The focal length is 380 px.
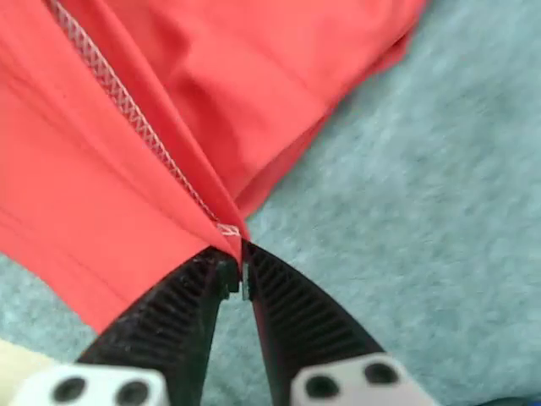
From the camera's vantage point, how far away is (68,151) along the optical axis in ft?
0.478

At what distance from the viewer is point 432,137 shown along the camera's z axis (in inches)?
6.28

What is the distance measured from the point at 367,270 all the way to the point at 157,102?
11.3cm

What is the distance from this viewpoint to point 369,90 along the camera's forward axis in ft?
0.513

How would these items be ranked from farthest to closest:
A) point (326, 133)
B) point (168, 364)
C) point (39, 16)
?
point (326, 133) → point (39, 16) → point (168, 364)

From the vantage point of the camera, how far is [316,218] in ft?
0.538

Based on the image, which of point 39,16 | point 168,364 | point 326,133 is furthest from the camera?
point 326,133

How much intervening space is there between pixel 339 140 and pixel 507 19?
79mm

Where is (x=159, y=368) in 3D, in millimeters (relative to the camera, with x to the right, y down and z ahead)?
(-22, 35, 80)

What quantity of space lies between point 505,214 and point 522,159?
0.025m

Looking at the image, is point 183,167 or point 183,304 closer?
point 183,304

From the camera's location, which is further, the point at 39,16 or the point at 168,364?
the point at 39,16

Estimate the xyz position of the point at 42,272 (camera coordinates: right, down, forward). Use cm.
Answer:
(-9.0, 3.0, 15.5)

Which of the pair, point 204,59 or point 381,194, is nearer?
point 204,59

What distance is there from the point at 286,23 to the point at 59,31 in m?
0.077

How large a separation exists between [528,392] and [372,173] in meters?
0.159

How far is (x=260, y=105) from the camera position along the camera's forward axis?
0.463 ft

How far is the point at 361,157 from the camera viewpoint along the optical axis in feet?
0.527

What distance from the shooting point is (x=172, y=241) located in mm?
156

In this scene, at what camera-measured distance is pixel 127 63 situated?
0.440ft

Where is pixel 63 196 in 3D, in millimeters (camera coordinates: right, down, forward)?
(-77, 0, 148)

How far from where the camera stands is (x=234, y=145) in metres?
0.145
